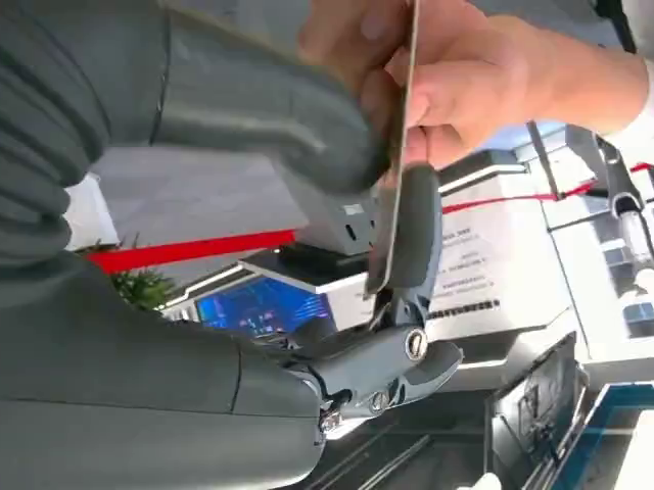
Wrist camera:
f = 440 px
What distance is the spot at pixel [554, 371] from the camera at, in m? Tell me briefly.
About 2.94 metres.
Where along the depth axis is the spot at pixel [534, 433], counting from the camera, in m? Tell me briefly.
That's 2.81 metres.
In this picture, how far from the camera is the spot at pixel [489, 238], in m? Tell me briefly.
Approximately 5.24 metres.
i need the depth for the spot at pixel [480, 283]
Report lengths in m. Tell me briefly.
Estimated at 5.38 metres.
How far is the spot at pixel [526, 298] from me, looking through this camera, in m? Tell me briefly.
Somewhere near 5.01 metres.
